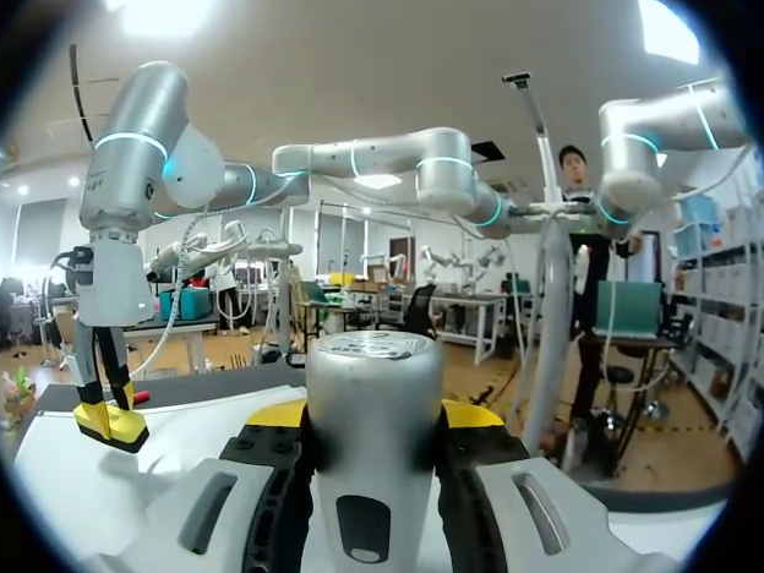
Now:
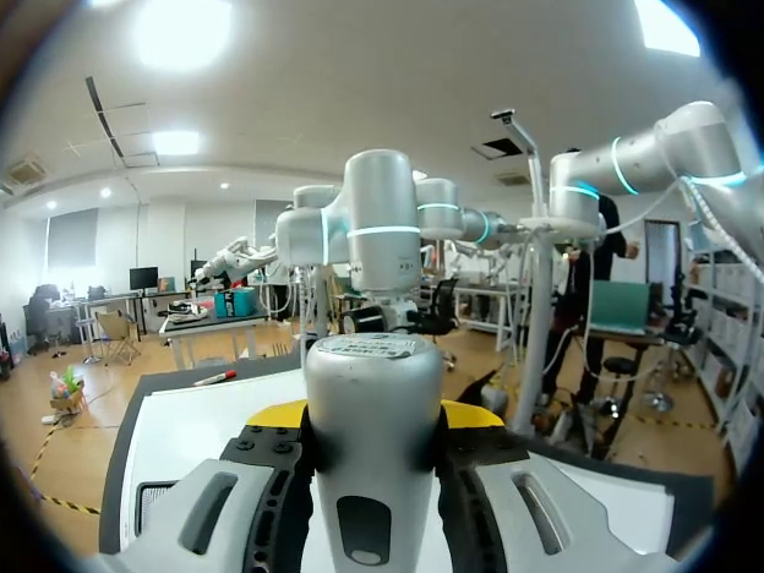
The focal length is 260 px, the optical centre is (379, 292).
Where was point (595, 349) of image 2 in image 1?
[590, 358]
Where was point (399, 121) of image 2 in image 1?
[379, 117]
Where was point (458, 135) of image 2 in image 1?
hidden
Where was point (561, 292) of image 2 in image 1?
[579, 289]
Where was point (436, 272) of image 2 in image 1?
[407, 282]
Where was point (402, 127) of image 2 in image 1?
[381, 124]
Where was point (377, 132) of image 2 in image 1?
[355, 129]
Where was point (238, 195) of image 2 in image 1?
hidden
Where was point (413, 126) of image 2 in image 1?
[393, 124]
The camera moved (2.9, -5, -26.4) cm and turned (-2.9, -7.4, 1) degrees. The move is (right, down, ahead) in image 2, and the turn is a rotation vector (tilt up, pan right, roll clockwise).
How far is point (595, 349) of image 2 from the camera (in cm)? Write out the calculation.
In image 1: (590, 358)
Lens distortion: too large to triangulate
Depth by eye ≈ 123.6 cm
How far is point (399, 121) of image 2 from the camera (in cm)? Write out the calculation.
In image 1: (379, 117)
Lens distortion: too large to triangulate
Depth by eye ≈ 241.9 cm
